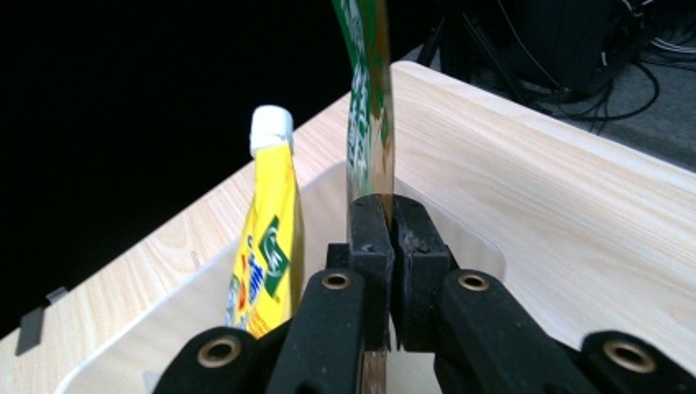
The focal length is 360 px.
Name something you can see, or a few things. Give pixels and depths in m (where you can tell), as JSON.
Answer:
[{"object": "yellow spouted pouch", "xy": [268, 238], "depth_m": 0.151}, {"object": "clear plastic bin", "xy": [483, 242]}, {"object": "green pouch", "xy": [370, 99]}]

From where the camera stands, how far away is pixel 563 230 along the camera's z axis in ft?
0.891

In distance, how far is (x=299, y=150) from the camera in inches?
16.32

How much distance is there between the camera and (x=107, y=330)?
0.329 m

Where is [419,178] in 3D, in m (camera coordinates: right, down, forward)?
(0.069, -0.018, 0.343)

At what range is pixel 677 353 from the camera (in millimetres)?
209

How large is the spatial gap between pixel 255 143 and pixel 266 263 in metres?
0.058

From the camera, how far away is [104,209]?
66.7 centimetres

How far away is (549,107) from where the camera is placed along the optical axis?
1263mm

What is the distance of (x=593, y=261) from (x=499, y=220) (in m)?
0.069

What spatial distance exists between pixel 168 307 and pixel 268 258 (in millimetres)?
114

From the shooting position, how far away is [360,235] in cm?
8.6

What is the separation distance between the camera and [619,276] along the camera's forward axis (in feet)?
0.793

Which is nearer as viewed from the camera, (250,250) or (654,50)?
(250,250)

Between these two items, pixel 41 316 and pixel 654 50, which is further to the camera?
pixel 654 50

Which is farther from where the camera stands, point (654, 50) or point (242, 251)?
point (654, 50)

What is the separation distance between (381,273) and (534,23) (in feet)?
4.281

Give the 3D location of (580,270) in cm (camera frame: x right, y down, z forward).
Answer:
(16.5, 5.2, 25.1)
